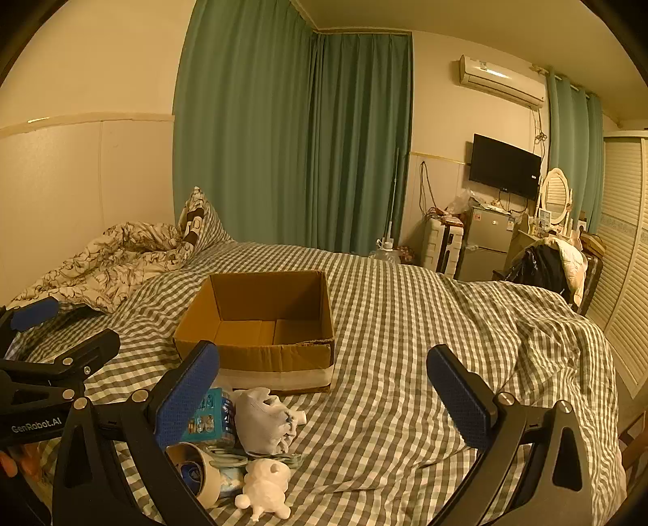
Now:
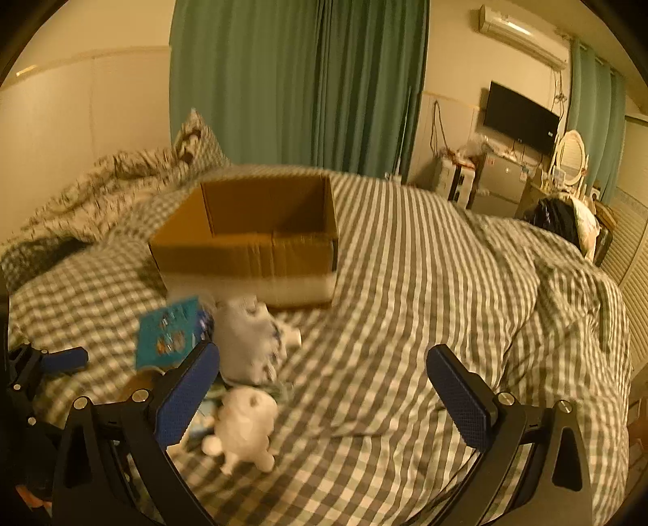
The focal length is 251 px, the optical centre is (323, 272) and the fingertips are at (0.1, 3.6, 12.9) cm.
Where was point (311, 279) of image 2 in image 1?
[313, 372]
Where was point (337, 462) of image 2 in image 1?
[339, 510]
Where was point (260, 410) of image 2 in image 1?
[278, 474]
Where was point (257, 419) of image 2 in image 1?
[276, 481]
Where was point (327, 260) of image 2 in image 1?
[325, 358]
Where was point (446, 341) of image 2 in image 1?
[429, 412]
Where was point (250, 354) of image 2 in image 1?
[268, 435]
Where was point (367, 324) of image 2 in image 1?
[361, 404]
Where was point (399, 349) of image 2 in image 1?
[387, 423]
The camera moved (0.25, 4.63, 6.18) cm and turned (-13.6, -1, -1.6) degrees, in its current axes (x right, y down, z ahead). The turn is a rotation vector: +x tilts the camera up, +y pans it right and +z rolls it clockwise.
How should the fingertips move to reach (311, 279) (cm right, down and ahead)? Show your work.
Same point in image 1: (313, 372)
Lens distortion: too large to triangulate
Depth ≈ 27.3 cm
Right of the camera = (x - centre x) · depth / focal length = (311 - 323) · 27.3 / 251 = -1.3 cm
Down from the camera = (y - centre y) · depth / focal length = (279 - 272) · 27.3 / 251 = 0.8 cm
From the fingertips = (right, down, depth) - fingertips = (-1.3, 0.8, 27.3) - (0.1, 3.6, 12.9) = (-1.4, -2.8, 14.4) cm
Would the fingertips close on that exact spot? no
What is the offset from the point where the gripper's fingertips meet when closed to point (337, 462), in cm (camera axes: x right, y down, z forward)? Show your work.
Same point in image 1: (339, 510)
Lens distortion: too large to triangulate
Depth ≈ 15.4 cm
Right of the camera ≈ 1.1 cm
Down from the camera ≈ 14.9 cm
From the fingertips = (right, down, depth) - fingertips = (1.1, 14.9, 15.4) - (0.1, 3.6, 12.9) = (1.0, 11.3, 2.5) cm
Would the fingertips close on that exact spot? no
